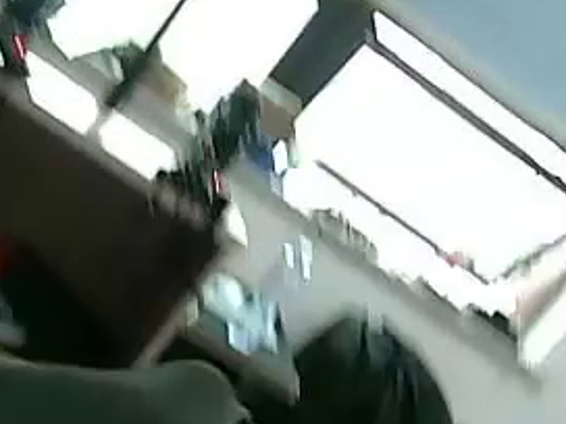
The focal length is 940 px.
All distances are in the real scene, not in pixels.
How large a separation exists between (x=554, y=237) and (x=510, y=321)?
25.2cm

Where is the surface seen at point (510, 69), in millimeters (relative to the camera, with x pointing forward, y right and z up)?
(2368, 560, 348)

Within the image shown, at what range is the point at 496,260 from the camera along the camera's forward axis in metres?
2.530

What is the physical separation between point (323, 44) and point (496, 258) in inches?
28.92

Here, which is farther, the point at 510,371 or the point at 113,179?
the point at 510,371

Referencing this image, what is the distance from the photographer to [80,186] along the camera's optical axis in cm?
158.6

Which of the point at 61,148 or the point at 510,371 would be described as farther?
the point at 510,371

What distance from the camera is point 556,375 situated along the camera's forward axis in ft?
8.358

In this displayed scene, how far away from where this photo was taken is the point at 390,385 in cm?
210.6

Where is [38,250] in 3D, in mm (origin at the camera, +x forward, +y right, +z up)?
(1621, -424, -67)

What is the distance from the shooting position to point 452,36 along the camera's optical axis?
2.341 meters

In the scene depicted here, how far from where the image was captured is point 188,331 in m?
1.825

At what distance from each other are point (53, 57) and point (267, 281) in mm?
787

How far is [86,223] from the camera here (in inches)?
63.03

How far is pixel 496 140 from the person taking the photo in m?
2.451

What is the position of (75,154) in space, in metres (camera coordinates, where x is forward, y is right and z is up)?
(1.573, -0.345, 0.095)

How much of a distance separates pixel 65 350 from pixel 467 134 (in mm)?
1329

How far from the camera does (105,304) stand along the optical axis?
1.627 meters

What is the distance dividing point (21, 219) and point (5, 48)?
0.283 m

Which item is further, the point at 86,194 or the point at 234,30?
the point at 234,30

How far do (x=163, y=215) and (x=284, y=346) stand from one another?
1.991 ft
